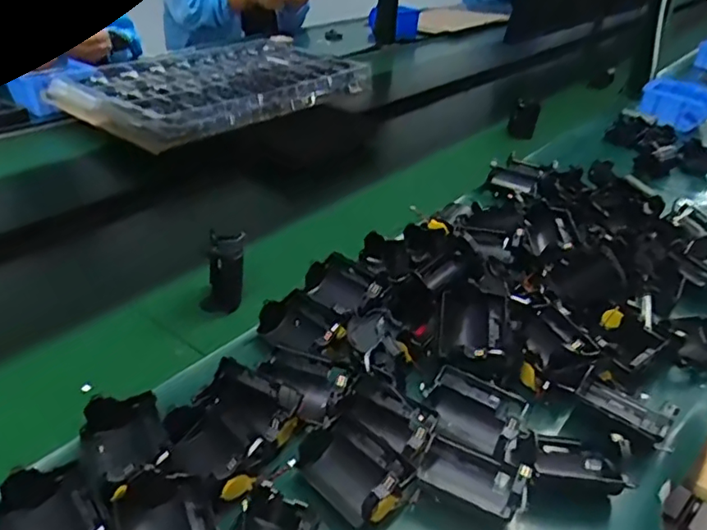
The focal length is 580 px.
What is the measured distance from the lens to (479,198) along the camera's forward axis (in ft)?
2.71

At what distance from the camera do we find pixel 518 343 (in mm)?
478

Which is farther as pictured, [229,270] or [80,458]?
[229,270]

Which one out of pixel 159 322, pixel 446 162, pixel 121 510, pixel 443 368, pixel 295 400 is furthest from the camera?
pixel 446 162

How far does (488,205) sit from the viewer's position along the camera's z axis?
2.649 feet

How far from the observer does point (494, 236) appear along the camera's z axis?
0.63 metres

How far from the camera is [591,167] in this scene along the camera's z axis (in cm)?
83.2

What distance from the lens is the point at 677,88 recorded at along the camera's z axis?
106.5 centimetres

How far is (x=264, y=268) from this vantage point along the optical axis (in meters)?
0.62

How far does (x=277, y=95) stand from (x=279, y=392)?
2.188ft

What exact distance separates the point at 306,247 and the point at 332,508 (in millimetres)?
317

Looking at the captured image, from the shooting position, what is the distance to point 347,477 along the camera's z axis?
1.337 feet

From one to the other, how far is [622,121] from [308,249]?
29.90 inches

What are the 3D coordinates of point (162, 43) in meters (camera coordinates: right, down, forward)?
(-0.604, -0.701, 1.833)

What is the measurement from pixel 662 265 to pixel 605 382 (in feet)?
0.63

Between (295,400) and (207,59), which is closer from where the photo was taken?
(295,400)

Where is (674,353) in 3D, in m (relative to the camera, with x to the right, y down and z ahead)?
(0.296, 0.081, 0.534)

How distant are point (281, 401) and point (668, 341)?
0.36 m

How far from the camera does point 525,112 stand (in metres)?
1.07

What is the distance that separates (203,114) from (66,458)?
622mm

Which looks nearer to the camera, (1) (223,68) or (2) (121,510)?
(2) (121,510)

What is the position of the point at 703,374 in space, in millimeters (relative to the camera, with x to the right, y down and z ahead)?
(326, 102, 539)

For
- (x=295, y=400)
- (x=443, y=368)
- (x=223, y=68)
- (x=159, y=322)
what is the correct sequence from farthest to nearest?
(x=223, y=68)
(x=159, y=322)
(x=443, y=368)
(x=295, y=400)
